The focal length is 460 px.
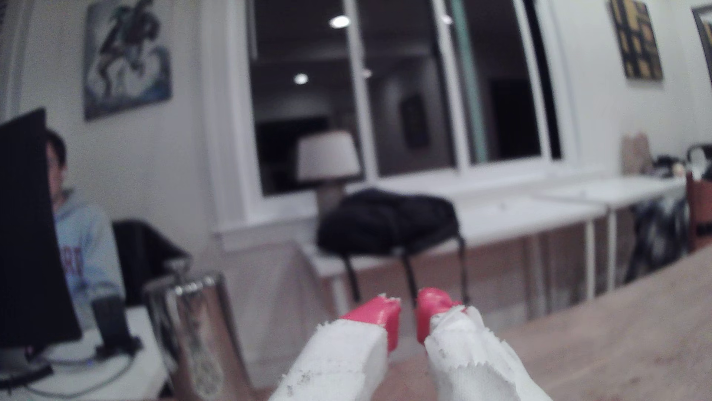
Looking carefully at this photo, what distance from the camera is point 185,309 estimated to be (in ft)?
1.371

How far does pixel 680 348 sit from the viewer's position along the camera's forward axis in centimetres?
40.3

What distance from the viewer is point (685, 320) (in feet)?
1.502

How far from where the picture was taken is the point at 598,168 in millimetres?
2059

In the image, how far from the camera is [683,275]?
58.1 centimetres

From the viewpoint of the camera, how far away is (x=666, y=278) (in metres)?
0.593

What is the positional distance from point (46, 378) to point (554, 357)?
29.97 inches

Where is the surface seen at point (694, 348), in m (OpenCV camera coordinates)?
(0.388, 0.169, 0.390)

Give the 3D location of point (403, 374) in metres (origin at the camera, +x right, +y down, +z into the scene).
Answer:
(0.034, 0.193, 0.506)

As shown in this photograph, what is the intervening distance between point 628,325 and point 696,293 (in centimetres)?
15.7

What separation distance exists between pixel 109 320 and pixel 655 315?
85.8cm

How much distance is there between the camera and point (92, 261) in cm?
89.2

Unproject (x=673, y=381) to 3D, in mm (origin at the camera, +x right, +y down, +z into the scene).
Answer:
(323, 186, 348)

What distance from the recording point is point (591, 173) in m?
2.041

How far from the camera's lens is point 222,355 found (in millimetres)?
449
